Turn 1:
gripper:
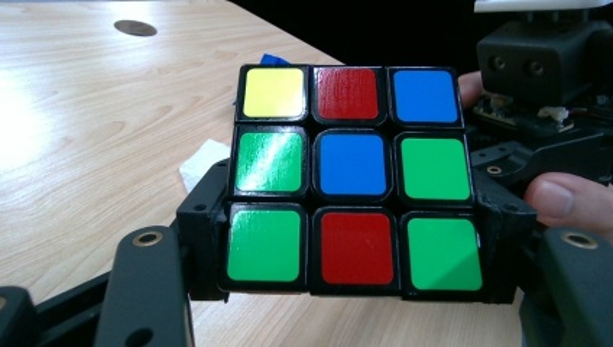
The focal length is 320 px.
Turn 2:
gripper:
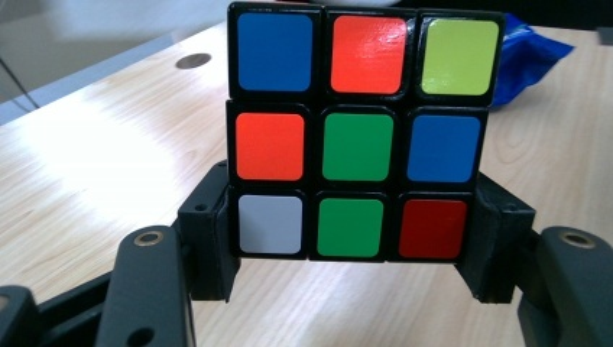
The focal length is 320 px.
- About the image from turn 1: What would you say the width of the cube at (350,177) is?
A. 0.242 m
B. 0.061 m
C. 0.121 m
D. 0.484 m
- B
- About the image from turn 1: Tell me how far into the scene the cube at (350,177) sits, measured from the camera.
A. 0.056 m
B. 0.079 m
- B
